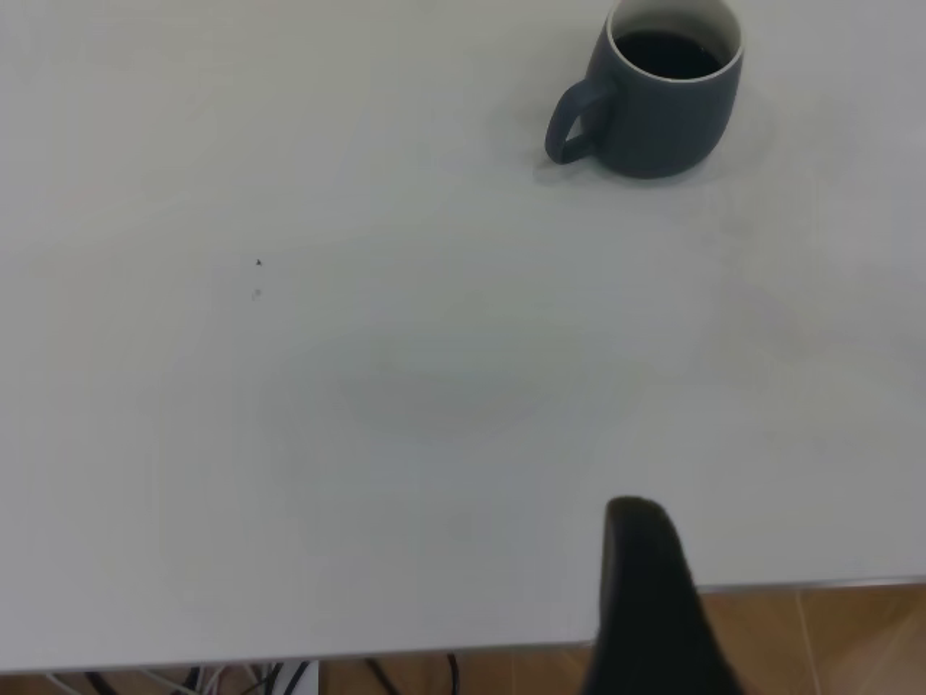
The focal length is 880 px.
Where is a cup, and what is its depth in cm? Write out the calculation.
Pixel: (659, 87)
Endpoints: (586, 71), (734, 100)
Size in the image = √((734 − 586)² + (100 − 71)²) = 151 px
Actual size ≈ 8.8 cm
Depth = focal length × actual size ÷ size in the image = 880 × 8.8 ÷ 151 = 51.3 cm
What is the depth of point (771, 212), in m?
0.56
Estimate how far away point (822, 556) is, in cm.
46.8
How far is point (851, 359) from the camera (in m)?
0.52
